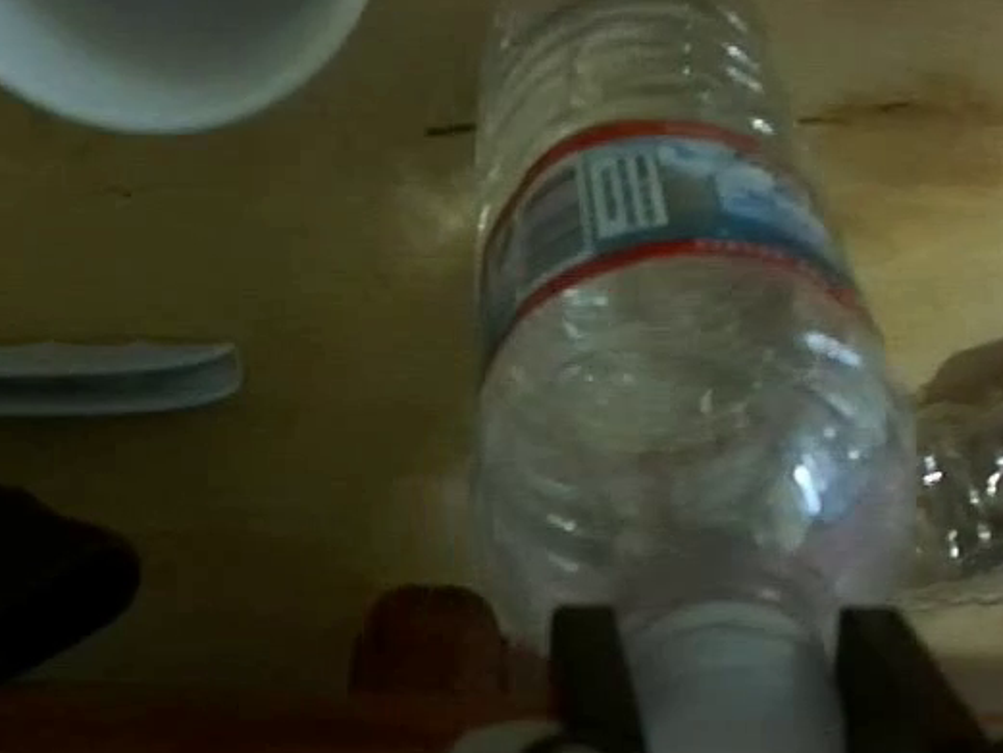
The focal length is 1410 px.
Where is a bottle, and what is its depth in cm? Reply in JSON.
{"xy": [690, 447], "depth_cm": 17.9}
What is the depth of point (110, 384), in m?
0.375
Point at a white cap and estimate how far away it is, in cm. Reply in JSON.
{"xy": [732, 663], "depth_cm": 15.9}
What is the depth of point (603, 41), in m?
0.245
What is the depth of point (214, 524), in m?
0.414
